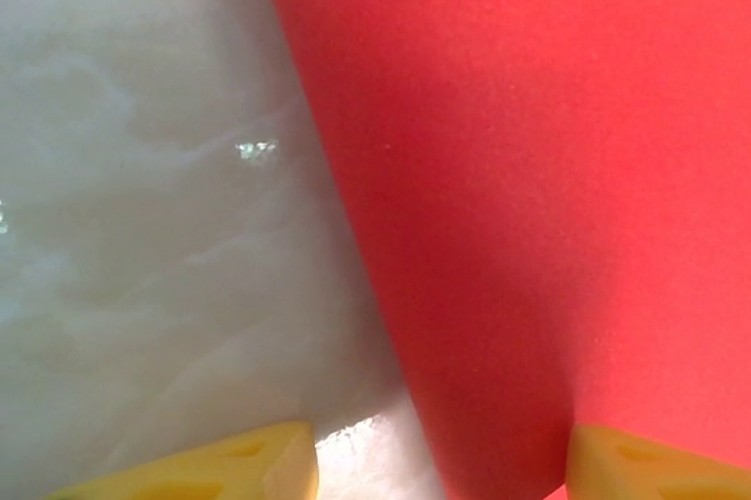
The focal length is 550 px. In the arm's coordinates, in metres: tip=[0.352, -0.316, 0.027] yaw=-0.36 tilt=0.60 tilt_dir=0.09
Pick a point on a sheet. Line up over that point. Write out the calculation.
Sheet: at (558, 188)
Spot straight below the gripper: (412, 421)
Gap right in the image ~ 0.029 m
Gap up in the image ~ 0.043 m
Image right, in the arm's axes = (cos(yaw), sin(yaw)) = (cos(-0.36), sin(-0.36)) = (0.936, -0.352)
Image up, in the arm's axes = (-sin(yaw), cos(yaw)) = (0.352, 0.936)
Move = gap right * image right + gap up * image up = 0.029 * (0.936, -0.352) + 0.043 * (0.352, 0.936) = (0.042, 0.030) m
Target = tip + move = (0.352, -0.316) + (0.042, 0.030) = (0.394, -0.286) m
Length of the move = sqrt(0.042**2 + 0.030**2) = 0.052 m
Lined up to begin with (within 0.02 m)? 0.052 >= 0.02, so no
